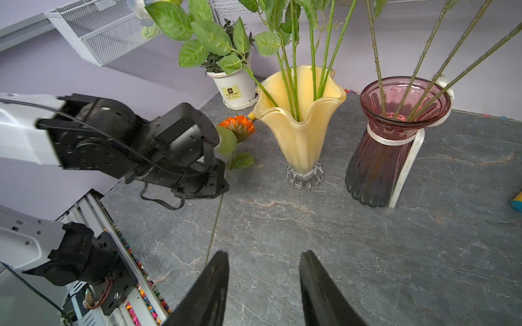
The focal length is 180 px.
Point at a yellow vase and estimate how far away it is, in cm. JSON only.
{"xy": [300, 137], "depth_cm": 30.2}
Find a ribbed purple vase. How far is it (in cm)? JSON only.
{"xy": [376, 164], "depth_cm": 30.1}
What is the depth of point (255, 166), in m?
0.511
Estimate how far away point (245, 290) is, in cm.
34.0
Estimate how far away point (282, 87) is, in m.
0.331
